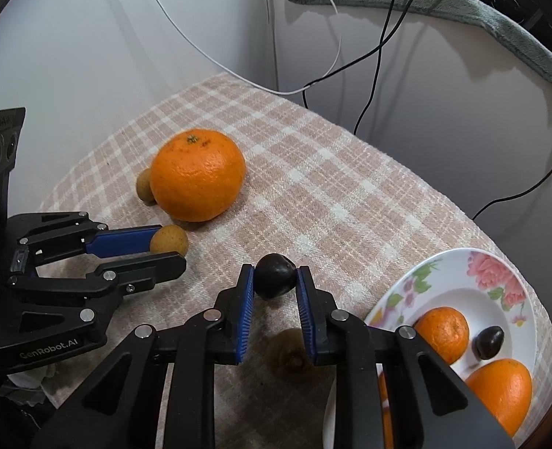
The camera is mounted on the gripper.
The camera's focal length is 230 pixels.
Please determine how far apart the big orange at <196, 175> and the brownish fruit at <287, 352> are. 115 millimeters.
Is the camera closer to point <142, 197> than to the brownish fruit at <287, 352>? No.
How far is the dark round fruit at <274, 279> located from point <379, 39>? 335 millimeters.
Tell me if point <379, 39> is nearer to the camera than 500 millimeters. Yes.
Give the depth of the flowered plate at <450, 273> relative to the camera. 109 millimeters.
What is the depth value of the dark round fruit at <274, 279>? 111 millimeters.
Give me the range from the camera to the big orange at <196, 175>. 134 millimeters.
